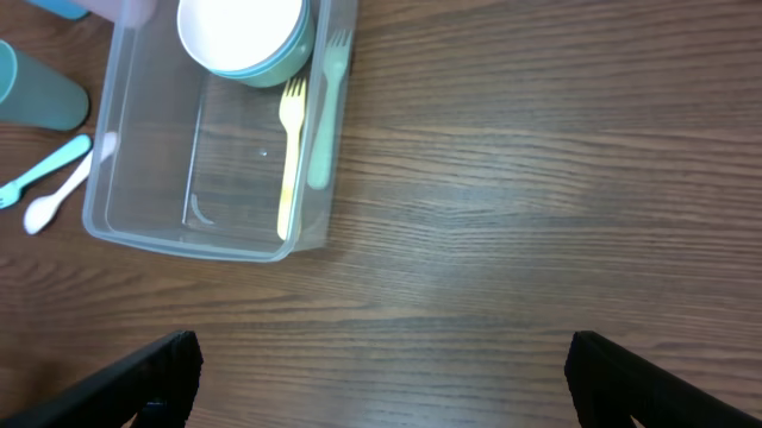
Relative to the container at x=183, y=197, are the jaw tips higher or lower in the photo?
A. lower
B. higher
A
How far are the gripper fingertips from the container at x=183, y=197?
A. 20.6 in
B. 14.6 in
B
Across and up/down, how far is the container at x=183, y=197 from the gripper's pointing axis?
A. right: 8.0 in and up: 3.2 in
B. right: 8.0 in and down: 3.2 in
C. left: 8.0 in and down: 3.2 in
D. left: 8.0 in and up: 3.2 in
C
